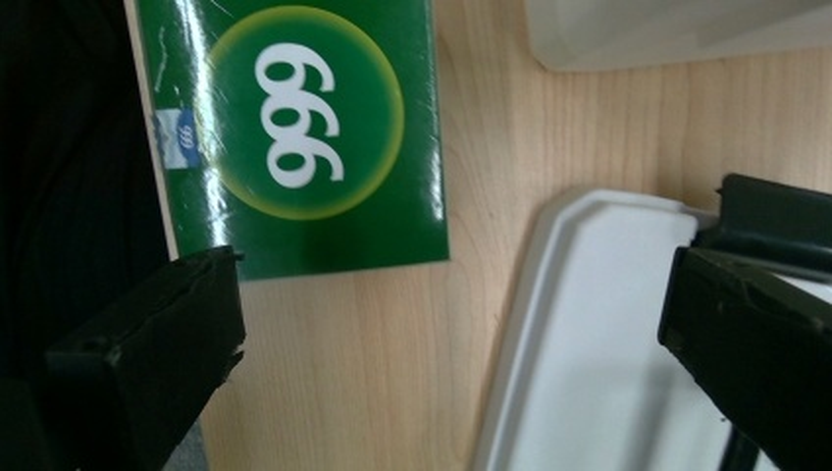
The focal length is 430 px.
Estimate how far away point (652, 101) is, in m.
0.191
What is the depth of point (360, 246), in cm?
11.8
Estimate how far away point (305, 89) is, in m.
0.111
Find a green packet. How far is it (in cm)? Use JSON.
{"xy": [289, 87], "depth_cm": 11.1}
